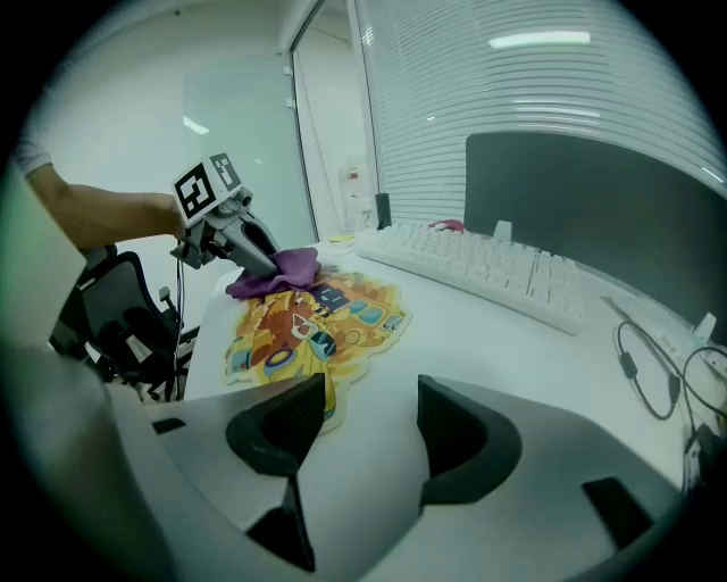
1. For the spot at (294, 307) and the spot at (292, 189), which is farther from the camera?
My answer is the spot at (292, 189).
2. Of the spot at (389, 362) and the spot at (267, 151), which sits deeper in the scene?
The more distant is the spot at (267, 151).
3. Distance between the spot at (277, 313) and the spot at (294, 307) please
Around 2.2 cm, point to point.
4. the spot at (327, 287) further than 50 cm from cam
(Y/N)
N
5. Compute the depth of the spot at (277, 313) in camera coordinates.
I'd say 19.7 cm.
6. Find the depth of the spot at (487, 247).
About 22.2 cm from the camera.
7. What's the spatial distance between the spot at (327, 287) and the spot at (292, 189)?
The distance is about 141.2 cm.
